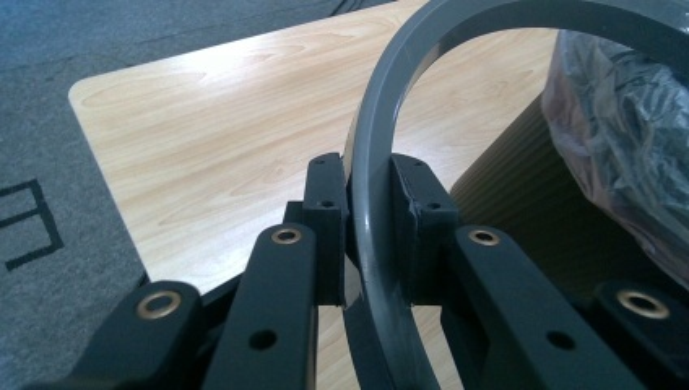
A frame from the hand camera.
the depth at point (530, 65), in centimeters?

Depth: 61.1 centimeters.

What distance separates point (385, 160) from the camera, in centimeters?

10.1 centimeters, roughly.

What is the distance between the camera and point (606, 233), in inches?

Around 9.7 inches.

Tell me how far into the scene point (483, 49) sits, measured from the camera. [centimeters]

Maybe 59.9 centimeters.

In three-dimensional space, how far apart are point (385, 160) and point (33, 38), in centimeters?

149.4 centimeters or so.

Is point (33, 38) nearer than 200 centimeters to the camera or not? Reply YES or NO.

YES.

